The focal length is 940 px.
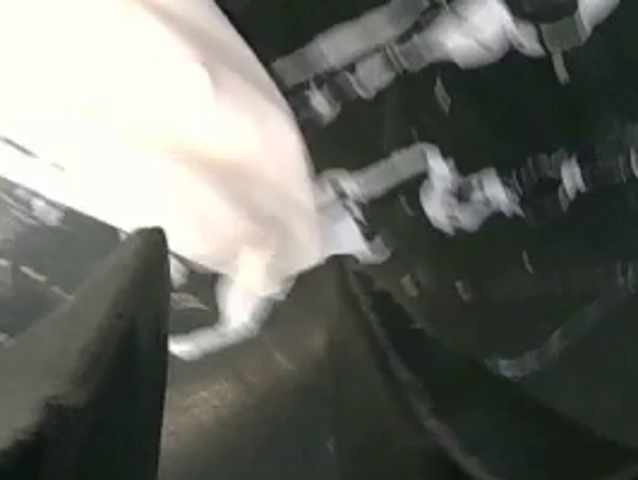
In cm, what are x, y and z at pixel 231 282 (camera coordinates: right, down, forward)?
(-2.3, 1.0, 24.2)

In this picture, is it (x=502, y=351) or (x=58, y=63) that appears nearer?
(x=58, y=63)

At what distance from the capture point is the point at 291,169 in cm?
23.1

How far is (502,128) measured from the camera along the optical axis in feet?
0.771

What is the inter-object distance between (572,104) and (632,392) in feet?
0.265

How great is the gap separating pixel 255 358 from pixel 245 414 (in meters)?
0.016

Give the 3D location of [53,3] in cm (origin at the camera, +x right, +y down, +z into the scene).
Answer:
(-6.3, -5.6, 21.4)

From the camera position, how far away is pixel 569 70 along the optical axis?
0.232 m

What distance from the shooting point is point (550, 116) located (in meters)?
0.235

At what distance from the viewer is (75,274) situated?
0.238m

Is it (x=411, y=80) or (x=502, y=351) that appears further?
(x=502, y=351)

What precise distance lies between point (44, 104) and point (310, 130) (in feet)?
0.214

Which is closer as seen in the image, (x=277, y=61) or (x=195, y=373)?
(x=277, y=61)

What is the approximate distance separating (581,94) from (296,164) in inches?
2.85

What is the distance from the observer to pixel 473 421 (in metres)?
0.081

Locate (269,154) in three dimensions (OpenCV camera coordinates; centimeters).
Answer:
(-1.2, -2.1, 22.8)

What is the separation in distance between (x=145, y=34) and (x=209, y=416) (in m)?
0.102

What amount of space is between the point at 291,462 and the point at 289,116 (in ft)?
0.312

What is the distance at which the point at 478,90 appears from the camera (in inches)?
9.11

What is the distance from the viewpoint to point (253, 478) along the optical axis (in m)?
0.260

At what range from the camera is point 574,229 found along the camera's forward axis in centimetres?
24.5
